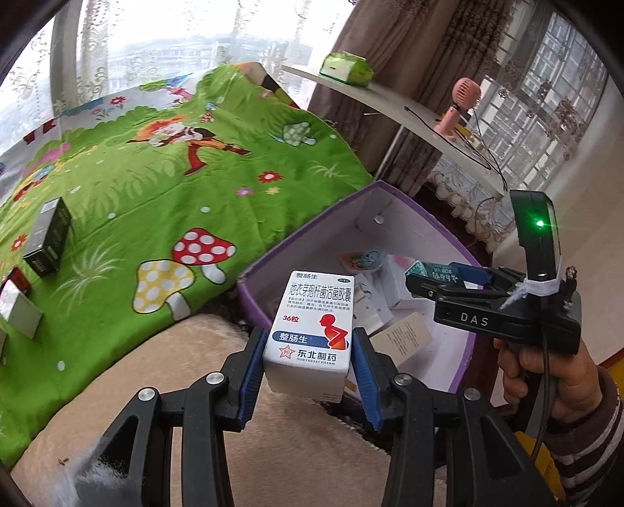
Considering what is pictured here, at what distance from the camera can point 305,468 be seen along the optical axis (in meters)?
0.093

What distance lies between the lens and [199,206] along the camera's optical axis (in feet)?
0.821

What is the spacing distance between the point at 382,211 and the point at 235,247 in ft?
0.942

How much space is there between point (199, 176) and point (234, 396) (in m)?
0.293

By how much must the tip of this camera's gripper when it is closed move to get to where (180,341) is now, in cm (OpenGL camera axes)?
(-9.1, -1.7, -2.0)

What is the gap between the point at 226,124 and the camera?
37.1 cm

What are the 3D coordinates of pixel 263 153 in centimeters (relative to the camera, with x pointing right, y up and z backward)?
(-6.9, 18.5, -34.6)

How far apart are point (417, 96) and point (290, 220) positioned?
4.557 ft

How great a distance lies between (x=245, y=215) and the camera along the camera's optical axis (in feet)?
0.847

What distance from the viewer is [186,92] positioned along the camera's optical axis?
0.416 meters

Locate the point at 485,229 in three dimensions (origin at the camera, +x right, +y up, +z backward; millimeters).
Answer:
(1252, 287, -1343)

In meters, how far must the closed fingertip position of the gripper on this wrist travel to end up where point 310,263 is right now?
0.247

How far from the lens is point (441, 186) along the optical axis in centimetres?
146.5

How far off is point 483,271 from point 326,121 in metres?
0.985

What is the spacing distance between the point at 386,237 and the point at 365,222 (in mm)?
49

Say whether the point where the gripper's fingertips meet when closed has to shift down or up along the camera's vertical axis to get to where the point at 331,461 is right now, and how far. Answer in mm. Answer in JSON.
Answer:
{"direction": "down", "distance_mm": 70}

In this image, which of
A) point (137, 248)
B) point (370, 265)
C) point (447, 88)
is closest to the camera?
point (137, 248)

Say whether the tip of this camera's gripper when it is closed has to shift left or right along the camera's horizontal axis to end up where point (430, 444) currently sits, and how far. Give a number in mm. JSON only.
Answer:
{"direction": "right", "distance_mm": 33}

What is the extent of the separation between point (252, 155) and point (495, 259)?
1.805 metres

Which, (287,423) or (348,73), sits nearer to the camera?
(287,423)

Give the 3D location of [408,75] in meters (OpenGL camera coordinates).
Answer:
(0.496, 0.953, -0.812)

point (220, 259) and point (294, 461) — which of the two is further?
point (220, 259)

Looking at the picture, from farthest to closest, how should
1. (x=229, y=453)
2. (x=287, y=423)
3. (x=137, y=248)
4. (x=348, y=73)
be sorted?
1. (x=348, y=73)
2. (x=137, y=248)
3. (x=287, y=423)
4. (x=229, y=453)

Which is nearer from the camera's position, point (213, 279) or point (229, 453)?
point (229, 453)

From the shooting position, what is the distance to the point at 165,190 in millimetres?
253

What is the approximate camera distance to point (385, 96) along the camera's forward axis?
0.567 metres

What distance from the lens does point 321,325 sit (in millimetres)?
114
